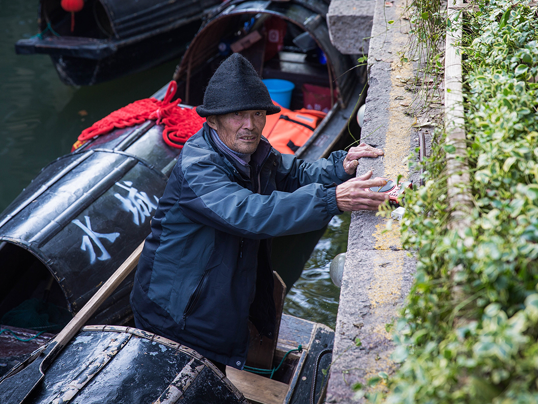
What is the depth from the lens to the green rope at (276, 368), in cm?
306.2
